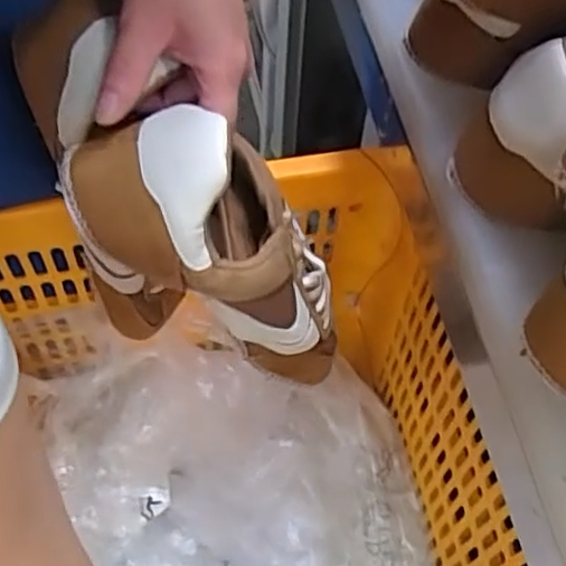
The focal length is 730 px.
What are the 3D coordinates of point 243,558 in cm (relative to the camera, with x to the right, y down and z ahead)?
(-3.3, 22.7, 57.2)

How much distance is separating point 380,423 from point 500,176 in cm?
31.5

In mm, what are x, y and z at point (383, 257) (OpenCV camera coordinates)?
(86, -19, 639)

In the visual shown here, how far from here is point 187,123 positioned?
0.348 metres

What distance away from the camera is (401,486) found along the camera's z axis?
2.040ft

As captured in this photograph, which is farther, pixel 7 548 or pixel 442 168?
pixel 442 168

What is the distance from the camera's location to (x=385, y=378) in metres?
0.692

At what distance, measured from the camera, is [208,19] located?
361 millimetres

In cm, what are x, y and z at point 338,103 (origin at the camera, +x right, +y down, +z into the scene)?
(9.0, -28.8, 126.5)

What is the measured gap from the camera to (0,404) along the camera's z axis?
0.790ft

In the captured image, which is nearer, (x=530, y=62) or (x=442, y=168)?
(x=530, y=62)

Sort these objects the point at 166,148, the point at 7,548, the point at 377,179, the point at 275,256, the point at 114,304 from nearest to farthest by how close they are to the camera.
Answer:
the point at 7,548 → the point at 166,148 → the point at 275,256 → the point at 114,304 → the point at 377,179

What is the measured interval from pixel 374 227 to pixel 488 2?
0.256m

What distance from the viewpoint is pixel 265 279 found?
387 millimetres

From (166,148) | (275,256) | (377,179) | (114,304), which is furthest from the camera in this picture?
(377,179)

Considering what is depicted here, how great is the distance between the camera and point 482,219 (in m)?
0.386

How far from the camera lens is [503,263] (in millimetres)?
375

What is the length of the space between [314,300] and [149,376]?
0.831ft

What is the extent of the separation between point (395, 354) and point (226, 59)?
1.173ft

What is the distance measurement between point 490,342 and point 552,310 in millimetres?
51

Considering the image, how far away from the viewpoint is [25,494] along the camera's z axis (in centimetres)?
27.0

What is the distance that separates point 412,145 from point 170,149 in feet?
0.549
